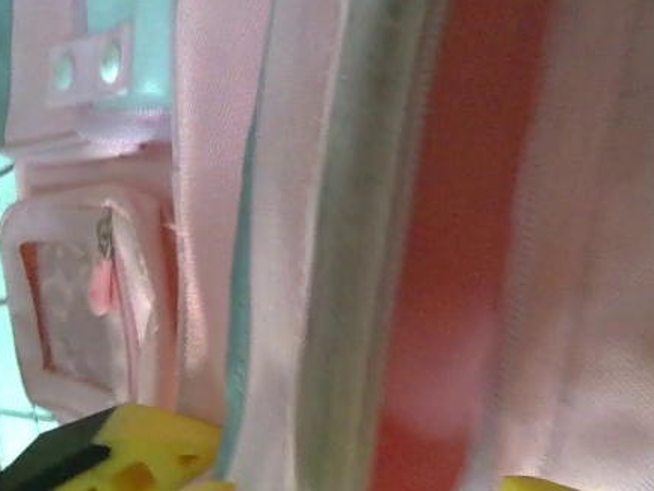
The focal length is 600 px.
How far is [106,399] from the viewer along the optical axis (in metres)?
0.240

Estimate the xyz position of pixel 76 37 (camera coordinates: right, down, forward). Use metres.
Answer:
(-0.098, -0.081, 0.244)

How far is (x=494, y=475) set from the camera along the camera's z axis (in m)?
0.126

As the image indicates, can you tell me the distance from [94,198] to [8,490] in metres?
0.117

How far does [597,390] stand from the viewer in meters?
0.116

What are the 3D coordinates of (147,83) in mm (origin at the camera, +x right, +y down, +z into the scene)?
(-62, -56, 213)

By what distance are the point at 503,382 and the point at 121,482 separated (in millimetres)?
105

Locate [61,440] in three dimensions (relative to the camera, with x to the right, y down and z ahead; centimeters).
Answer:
(-7.6, 5.6, 16.9)

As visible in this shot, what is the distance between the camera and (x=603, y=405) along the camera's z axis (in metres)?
0.115

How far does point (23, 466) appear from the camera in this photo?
16.0cm

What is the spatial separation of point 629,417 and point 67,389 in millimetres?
230

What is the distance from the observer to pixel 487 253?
12.6 cm

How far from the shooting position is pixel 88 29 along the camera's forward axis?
0.238 meters

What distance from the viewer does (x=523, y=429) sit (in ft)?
0.406

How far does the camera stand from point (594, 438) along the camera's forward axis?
0.115 m
